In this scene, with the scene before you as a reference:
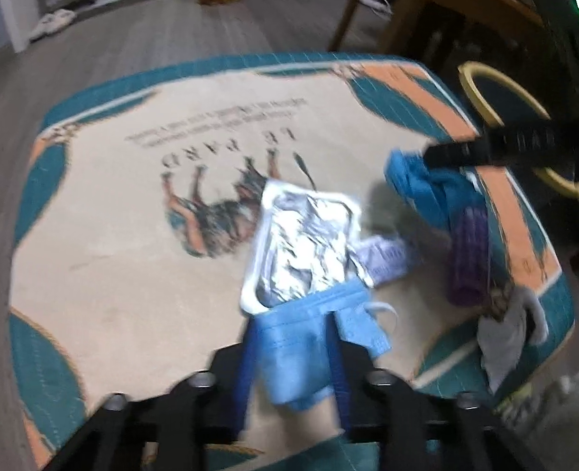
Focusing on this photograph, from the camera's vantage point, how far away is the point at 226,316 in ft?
0.544

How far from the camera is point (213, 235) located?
190mm

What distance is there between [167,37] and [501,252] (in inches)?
41.24

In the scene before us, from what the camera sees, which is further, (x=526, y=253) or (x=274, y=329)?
(x=526, y=253)

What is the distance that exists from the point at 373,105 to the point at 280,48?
64.4 cm

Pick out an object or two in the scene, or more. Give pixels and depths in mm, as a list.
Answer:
- printed mat [127,271]: 168 mm
- white tissue [506,333]: 165 mm
- small pale packet [383,254]: 194 mm
- glove [426,195]: 160 mm
- blue face mask [293,333]: 129 mm

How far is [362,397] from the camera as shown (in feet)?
0.233

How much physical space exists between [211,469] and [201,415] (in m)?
0.098

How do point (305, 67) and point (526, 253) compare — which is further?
point (305, 67)

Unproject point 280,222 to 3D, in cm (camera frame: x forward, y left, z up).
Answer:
(18.8, 0.5, 0.8)

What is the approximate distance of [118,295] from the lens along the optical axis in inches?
6.29

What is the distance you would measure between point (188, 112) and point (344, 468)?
300 millimetres

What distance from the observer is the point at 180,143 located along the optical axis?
0.224 metres

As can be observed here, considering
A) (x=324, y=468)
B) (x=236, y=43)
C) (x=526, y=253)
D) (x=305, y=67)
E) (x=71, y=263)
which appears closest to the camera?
(x=324, y=468)

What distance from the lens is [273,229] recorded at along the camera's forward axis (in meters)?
0.186

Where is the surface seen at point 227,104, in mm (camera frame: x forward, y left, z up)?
(251, 58, 123)

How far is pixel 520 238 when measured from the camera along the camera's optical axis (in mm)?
225

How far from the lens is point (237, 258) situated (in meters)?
0.185
